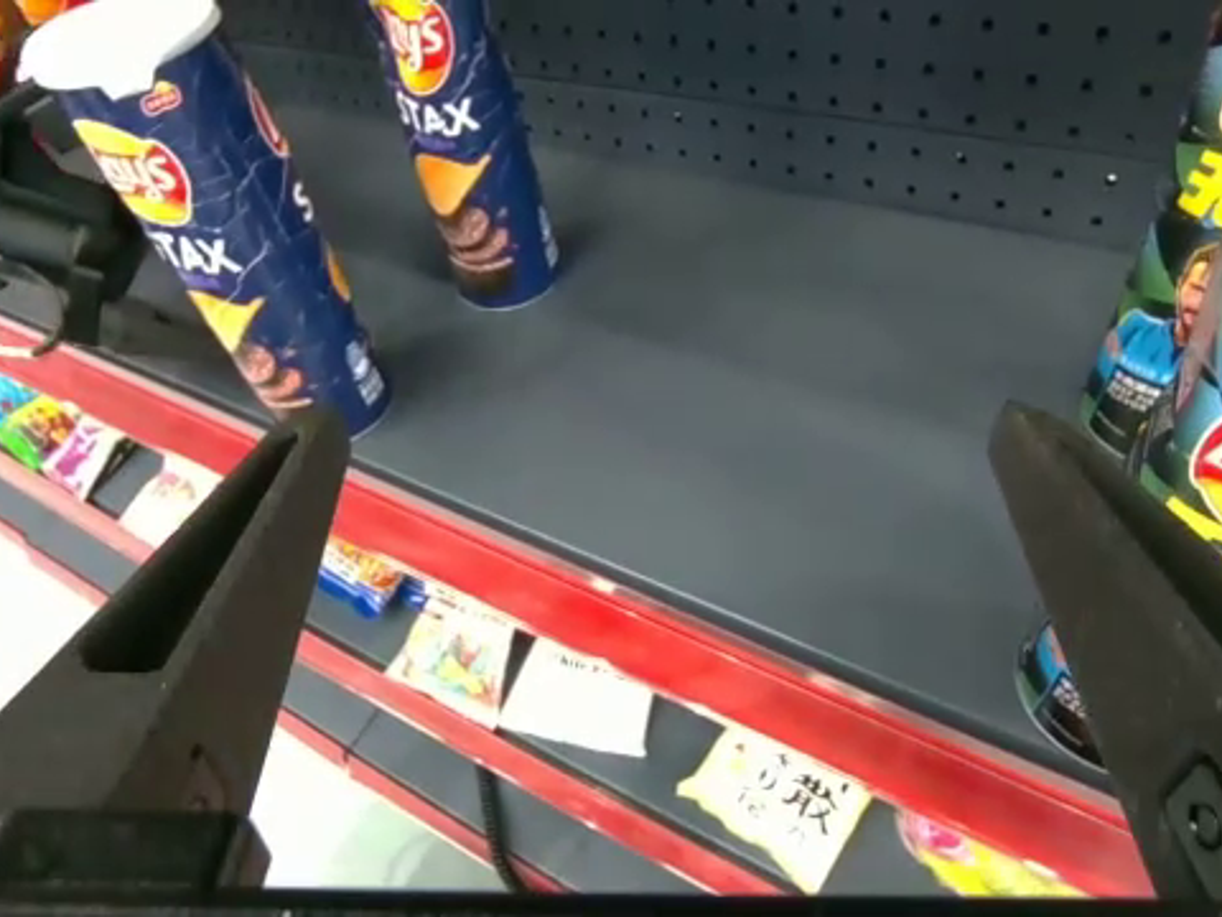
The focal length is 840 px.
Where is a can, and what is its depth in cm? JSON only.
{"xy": [436, 42], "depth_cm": 36.8}
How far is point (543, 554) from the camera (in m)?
0.36
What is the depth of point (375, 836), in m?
1.19
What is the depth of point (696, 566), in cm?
35.2
